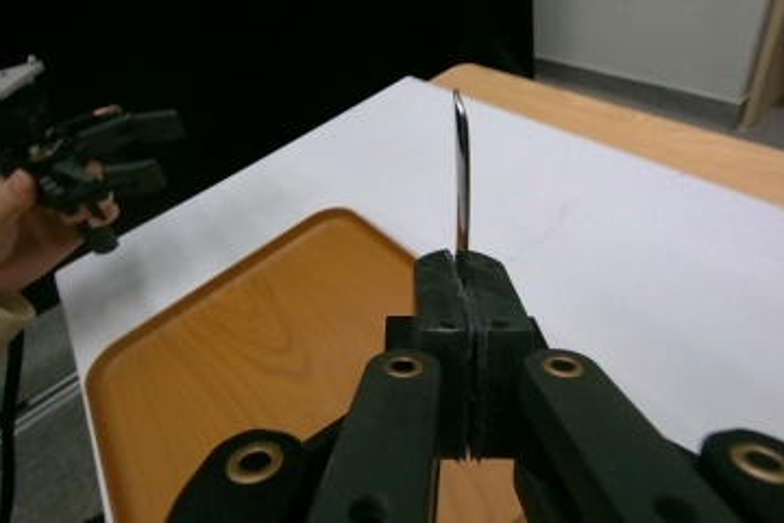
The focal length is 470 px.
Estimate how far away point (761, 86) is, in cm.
123.7
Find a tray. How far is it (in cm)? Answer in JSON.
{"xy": [245, 360], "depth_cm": 36.4}
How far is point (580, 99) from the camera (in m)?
0.552
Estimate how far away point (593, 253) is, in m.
0.361
